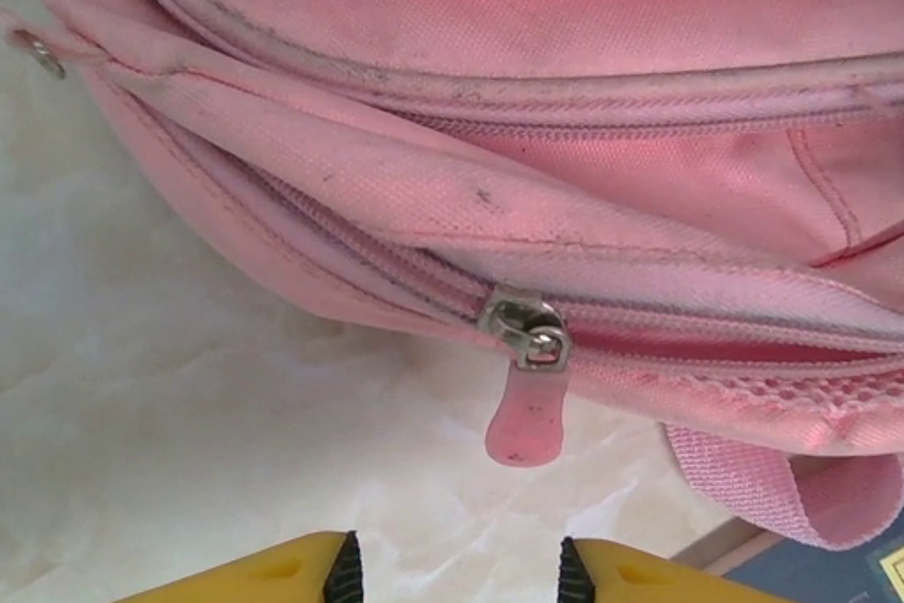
Teleop check — nudging the hand 8 centimeters forward, would it still be short of the student bag near (646, 45)? Return a boolean.
false
Up or down from the gripper's aim in the wrist cam: how far to the student bag near (646, 45)? Round it. Tell me briefly.
I'd say 6 centimeters up.
What direction, left or right, puts the gripper in line with the student bag near (646, 45)? Tell me briefly.
Right, that's it.
